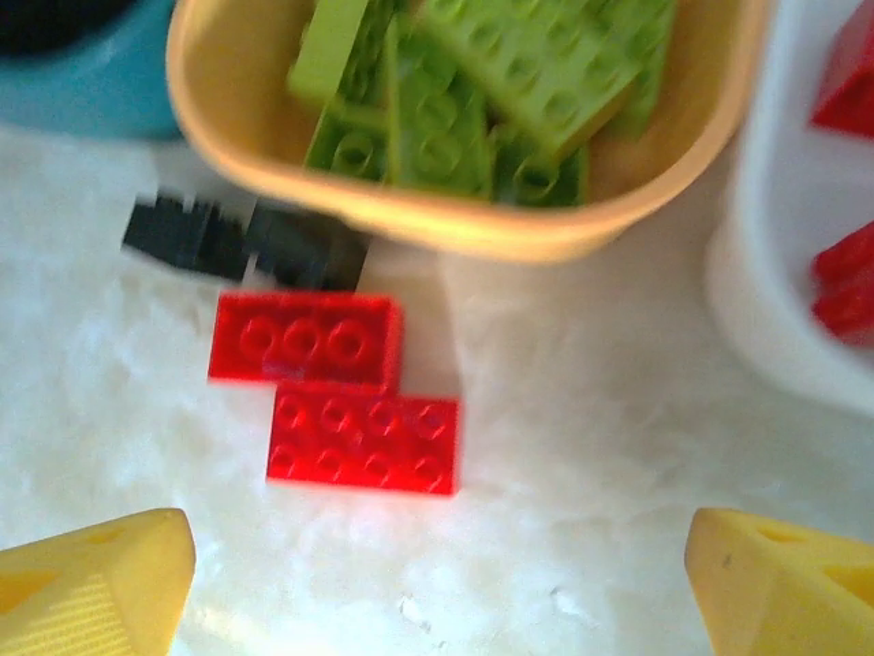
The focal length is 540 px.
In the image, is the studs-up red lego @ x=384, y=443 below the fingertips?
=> No.
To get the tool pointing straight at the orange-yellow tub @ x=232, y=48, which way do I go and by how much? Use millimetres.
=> Roughly 68 millimetres to the left and 81 millimetres up.
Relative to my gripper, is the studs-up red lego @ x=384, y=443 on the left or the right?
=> That's left.
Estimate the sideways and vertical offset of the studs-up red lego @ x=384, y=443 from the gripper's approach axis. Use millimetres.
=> In the gripper's frame, pointing the fingers straight at the studs-up red lego @ x=384, y=443 calls for a shift of 17 millimetres to the left and 35 millimetres down.
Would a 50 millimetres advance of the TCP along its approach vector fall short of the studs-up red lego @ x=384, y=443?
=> yes
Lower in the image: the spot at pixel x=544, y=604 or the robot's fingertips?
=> The spot at pixel x=544, y=604 is lower in the image.
